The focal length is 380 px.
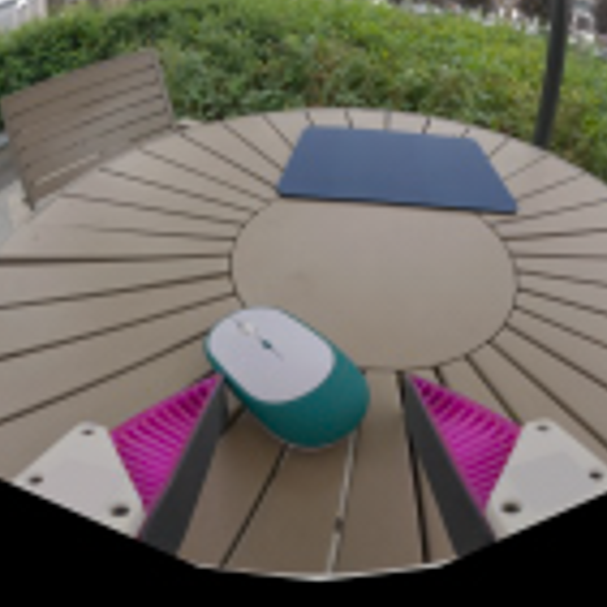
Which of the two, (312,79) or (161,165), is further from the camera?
(312,79)

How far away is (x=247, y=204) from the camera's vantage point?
357 millimetres

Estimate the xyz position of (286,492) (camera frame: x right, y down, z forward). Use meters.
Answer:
(-0.009, 0.094, 0.168)

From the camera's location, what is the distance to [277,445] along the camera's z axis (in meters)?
0.19

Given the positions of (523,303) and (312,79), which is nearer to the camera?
(523,303)

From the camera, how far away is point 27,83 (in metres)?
1.97

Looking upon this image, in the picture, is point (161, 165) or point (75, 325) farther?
point (161, 165)

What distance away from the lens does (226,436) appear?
19.0cm

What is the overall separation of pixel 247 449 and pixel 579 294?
0.902 feet

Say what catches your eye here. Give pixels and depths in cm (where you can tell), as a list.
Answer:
- wooden chair [88, 118]: 75.1 cm
- round wooden slatted table [96, 256]: 30.2 cm
- dark blue mouse mat [398, 170]: 40.1 cm
- black pole [561, 19]: 50.4 cm
- green hedge [484, 71]

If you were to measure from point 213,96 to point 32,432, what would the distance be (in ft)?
7.58

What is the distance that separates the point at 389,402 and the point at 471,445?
99 millimetres

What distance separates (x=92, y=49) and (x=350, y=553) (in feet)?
11.90

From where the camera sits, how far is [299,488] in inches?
6.68

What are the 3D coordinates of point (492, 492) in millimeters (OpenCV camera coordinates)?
(46, 50, 77)

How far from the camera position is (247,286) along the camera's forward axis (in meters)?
0.28

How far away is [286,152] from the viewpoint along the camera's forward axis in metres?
0.45

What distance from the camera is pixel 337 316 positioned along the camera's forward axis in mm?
253
